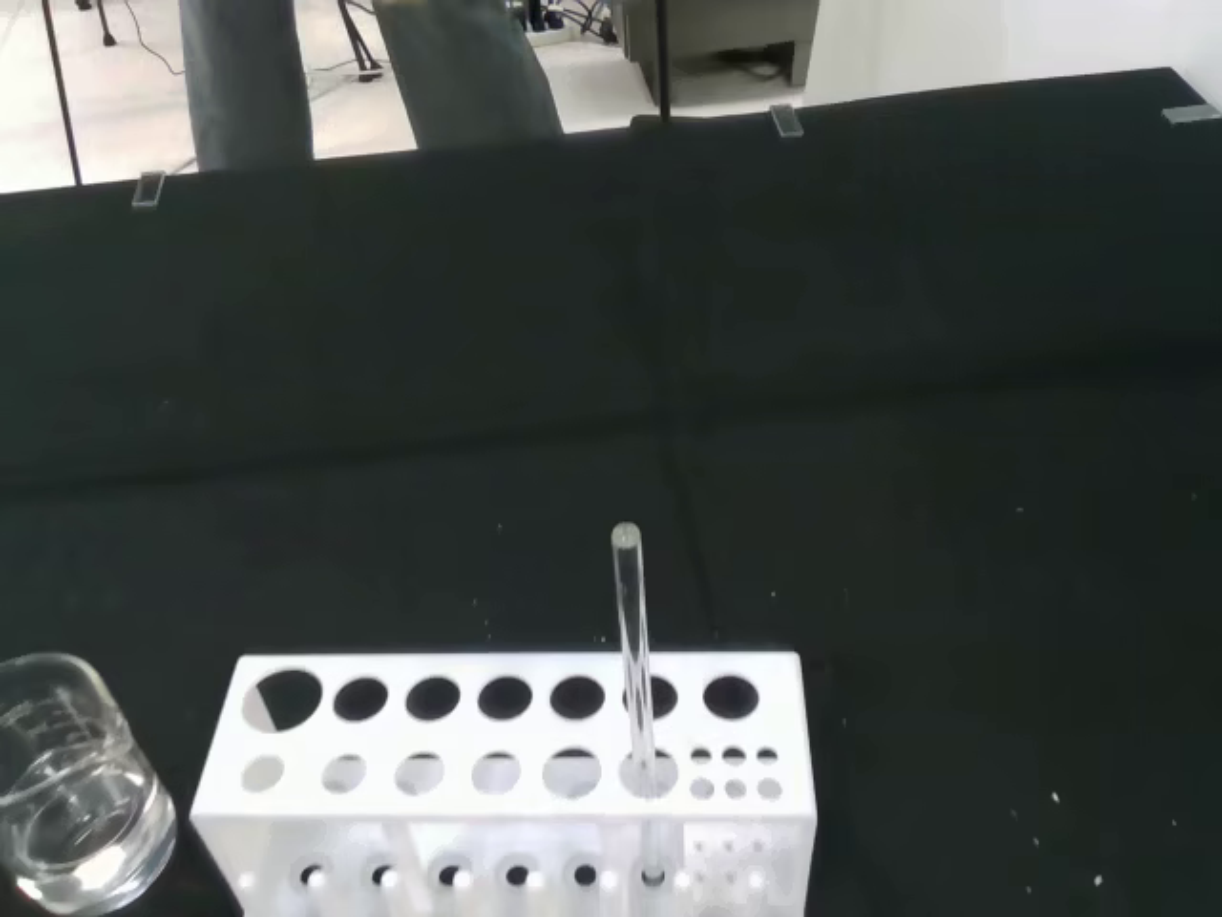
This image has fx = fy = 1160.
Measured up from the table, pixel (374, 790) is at 8.8 cm.
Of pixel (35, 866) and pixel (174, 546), pixel (174, 546) is lower.
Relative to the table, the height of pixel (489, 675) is 8.8 cm.
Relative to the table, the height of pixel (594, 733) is 8.8 cm.
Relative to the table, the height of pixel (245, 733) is 8.7 cm.
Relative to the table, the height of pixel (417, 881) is 3.2 cm.
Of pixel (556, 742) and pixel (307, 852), pixel (556, 742) is higher.
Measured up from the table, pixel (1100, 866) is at 0.0 cm.
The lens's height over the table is 47.5 cm.
